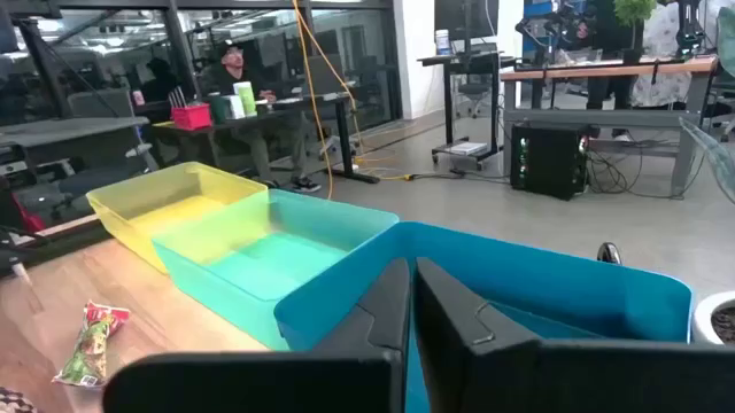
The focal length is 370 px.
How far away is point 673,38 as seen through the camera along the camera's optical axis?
2450mm

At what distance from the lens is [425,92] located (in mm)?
5594

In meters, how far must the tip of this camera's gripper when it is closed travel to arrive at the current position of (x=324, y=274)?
0.23

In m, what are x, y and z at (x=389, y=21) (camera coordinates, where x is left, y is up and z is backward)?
(-0.243, 2.546, -5.058)

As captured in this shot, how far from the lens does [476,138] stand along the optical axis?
150.08 inches

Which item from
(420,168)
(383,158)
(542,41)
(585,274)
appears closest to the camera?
(585,274)

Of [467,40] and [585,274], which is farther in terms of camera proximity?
[467,40]

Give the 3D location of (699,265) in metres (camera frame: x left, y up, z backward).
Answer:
(-1.528, -0.269, -1.717)

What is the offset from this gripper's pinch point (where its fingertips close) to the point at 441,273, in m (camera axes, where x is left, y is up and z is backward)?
(-0.006, 0.002, 0.018)

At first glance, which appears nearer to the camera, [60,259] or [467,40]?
[60,259]

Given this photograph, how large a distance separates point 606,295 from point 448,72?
3423 millimetres

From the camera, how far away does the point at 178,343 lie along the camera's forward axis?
35.9 centimetres

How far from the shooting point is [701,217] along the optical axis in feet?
7.00

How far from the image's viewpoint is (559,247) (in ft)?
6.56

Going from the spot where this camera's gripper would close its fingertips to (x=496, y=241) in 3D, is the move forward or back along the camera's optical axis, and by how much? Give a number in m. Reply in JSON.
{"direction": "forward", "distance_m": 0.244}

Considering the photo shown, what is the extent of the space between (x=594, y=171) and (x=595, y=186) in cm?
18.1

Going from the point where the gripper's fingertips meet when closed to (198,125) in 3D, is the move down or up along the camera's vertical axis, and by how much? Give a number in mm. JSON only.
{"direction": "up", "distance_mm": 458}

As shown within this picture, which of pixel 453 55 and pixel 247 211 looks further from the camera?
pixel 453 55

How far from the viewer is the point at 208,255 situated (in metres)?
0.51

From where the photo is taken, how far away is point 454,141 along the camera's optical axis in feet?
12.33

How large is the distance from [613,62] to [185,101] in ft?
9.24

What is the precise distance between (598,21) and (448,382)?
11.511ft

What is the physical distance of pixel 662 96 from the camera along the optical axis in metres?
2.66

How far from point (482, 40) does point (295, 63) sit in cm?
181.3

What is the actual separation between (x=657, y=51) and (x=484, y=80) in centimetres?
153.1

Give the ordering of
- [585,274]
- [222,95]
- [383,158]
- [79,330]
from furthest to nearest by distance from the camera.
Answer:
[383,158] > [222,95] > [79,330] > [585,274]

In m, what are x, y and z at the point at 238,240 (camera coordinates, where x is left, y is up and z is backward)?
(0.195, -0.047, -0.544)
